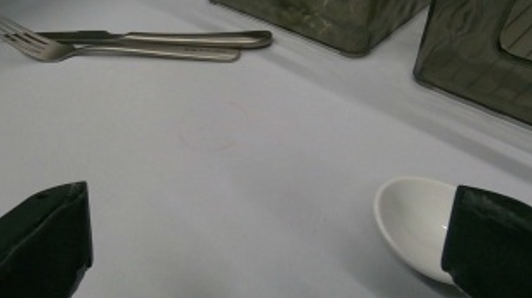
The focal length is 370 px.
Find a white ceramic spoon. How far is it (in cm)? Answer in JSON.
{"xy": [413, 200], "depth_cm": 14.4}
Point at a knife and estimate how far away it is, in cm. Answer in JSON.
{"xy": [249, 40], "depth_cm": 24.4}
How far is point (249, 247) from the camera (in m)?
0.154
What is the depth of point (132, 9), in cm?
31.4
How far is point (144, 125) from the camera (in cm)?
21.4
